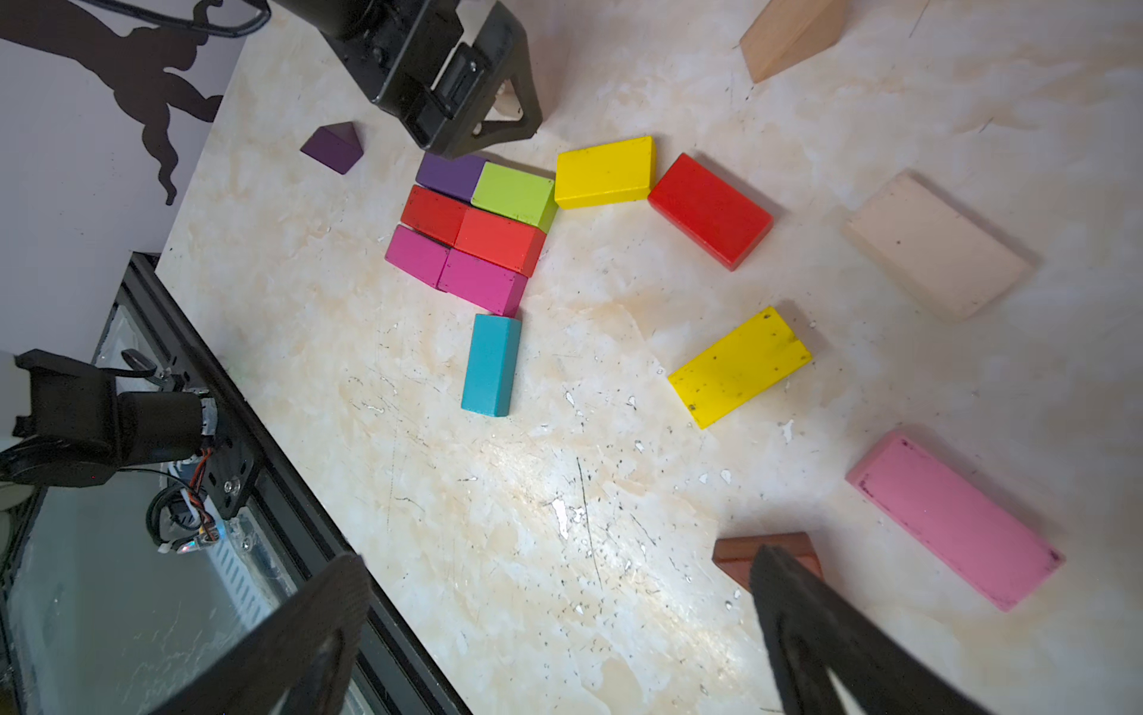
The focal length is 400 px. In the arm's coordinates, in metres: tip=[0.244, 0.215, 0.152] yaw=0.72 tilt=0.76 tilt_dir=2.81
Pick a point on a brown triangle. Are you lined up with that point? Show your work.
Brown triangle: at (736, 549)
Going straight down, the gripper lands at: (667, 487)
Error right in the image: about 0.034 m
Error up in the image: about -0.022 m
Image right, in the arm's axes = (cos(yaw), sin(yaw)) = (cos(0.72), sin(0.72)) = (0.752, 0.659)
Image up, in the arm's axes = (-sin(yaw), cos(yaw)) = (-0.659, 0.752)
Move = error right * image right + error up * image up = 0.034 * (0.752, 0.659) + (-0.022) * (-0.659, 0.752) = (0.040, 0.006) m
Goal = tip + move = (0.244, 0.215) + (0.040, 0.006) = (0.284, 0.221) m
Length of the move = sqrt(0.040^2 + 0.006^2) = 0.040 m
Lined up (within 0.02 m)? 0.040 >= 0.02, so no
